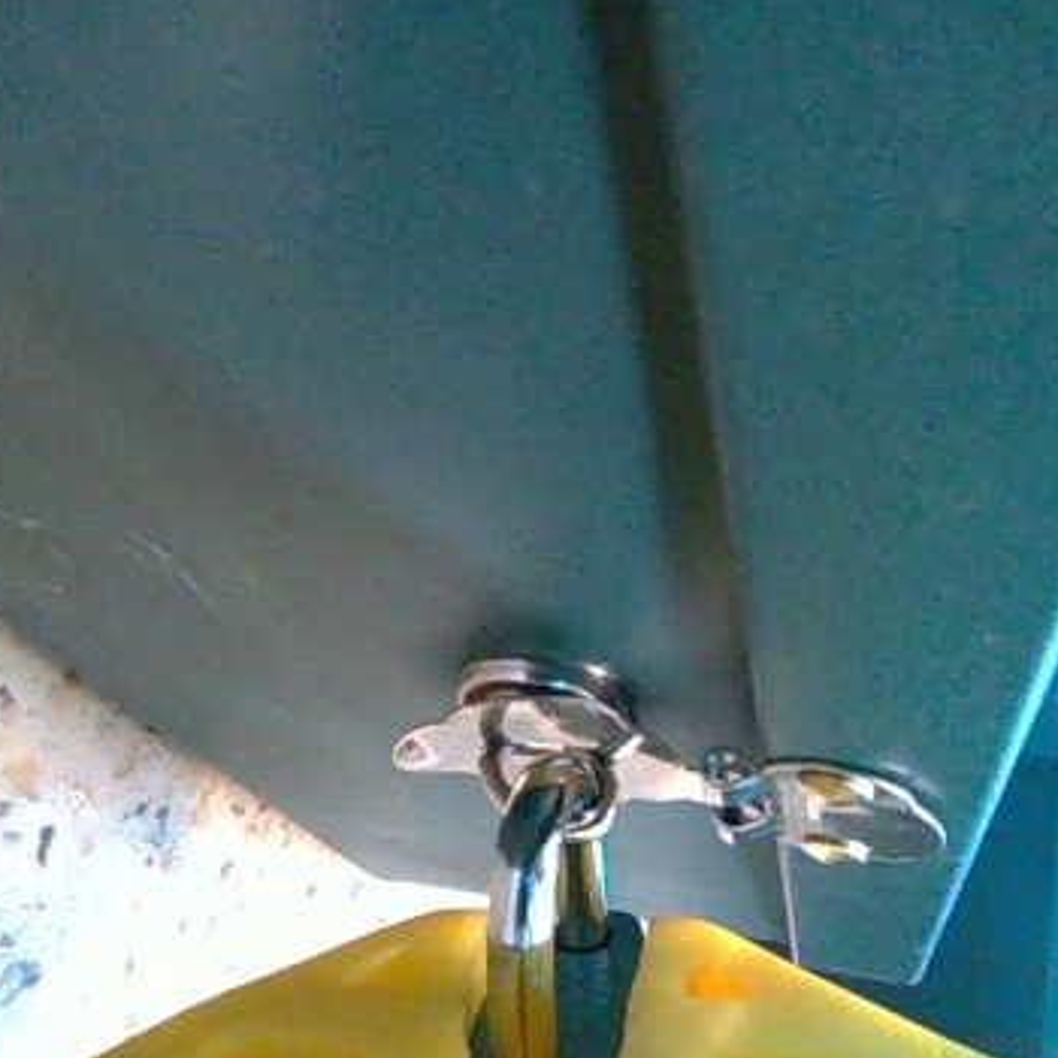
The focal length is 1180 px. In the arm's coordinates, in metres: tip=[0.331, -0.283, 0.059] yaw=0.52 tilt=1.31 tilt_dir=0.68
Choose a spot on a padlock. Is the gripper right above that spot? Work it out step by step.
Padlock: at (530, 893)
Going straight down, the gripper lands at: (45, 885)
Error right in the picture ≈ -0.011 m, after correcting for the viewing angle (in raw pixels, the point is right of the landing spot)
Error up in the picture ≈ 0.015 m
Picture right, in the arm's axes = (cos(yaw), sin(yaw)) = (cos(0.52), sin(0.52)) = (0.868, 0.497)
Picture up, in the arm's axes = (-sin(yaw), cos(yaw)) = (-0.497, 0.868)
Move = error right · picture right + error up · picture up = -0.011 · (0.868, 0.497) + 0.015 · (-0.497, 0.868) = (-0.017, 0.008) m
Target = tip + move = (0.331, -0.283) + (-0.017, 0.008) = (0.314, -0.275) m
Length of the move = √((-0.017)² + 0.008²) = 0.019 m
Lined up (within 0.02 m)? 0.019 < 0.02, so yes
